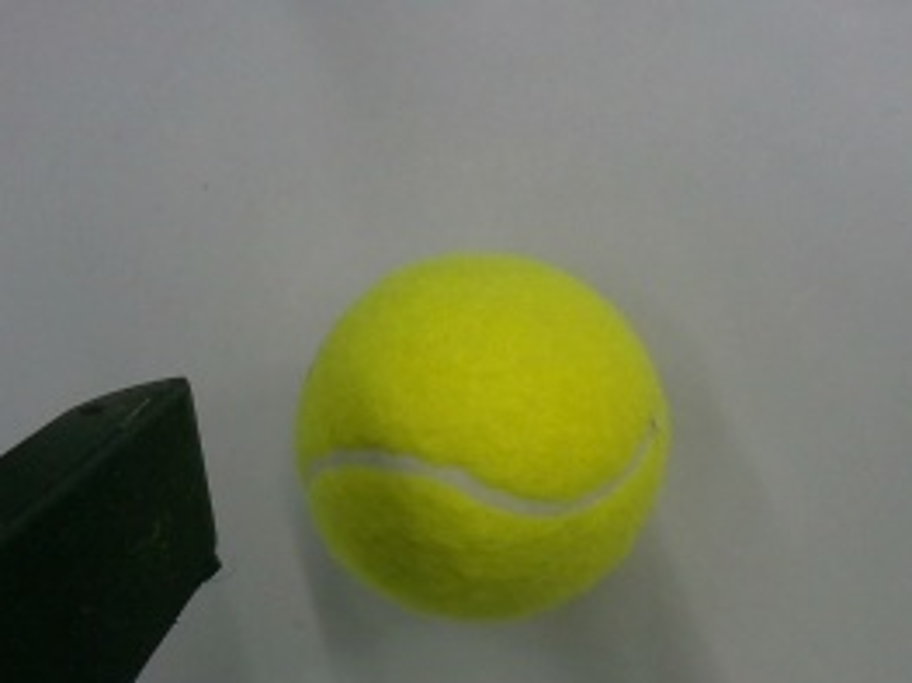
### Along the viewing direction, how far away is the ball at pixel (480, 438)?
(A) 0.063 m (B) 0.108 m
(B) 0.108 m

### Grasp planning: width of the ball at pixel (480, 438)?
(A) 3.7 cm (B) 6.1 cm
(B) 6.1 cm

